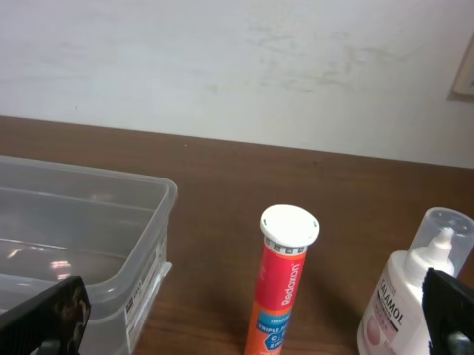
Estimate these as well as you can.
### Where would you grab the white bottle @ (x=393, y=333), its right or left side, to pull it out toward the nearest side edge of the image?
right

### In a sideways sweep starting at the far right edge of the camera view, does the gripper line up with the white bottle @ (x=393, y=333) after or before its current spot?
before

